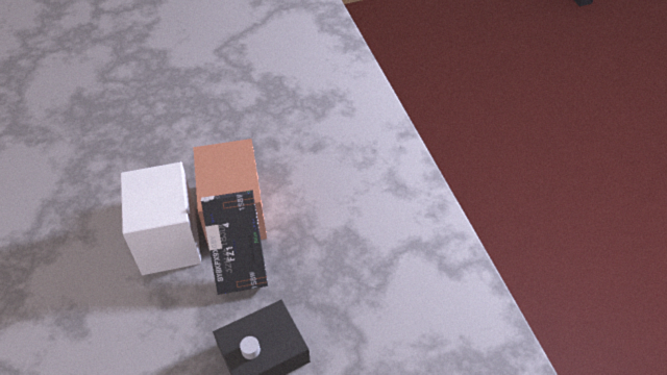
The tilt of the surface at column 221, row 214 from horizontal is 51°.
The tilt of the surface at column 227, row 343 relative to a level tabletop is 0°.
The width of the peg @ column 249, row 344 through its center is 14 millimetres.
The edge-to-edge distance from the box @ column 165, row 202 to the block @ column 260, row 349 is 81 millimetres.
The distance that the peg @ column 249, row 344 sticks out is 10 millimetres.
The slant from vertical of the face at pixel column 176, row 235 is 0°.
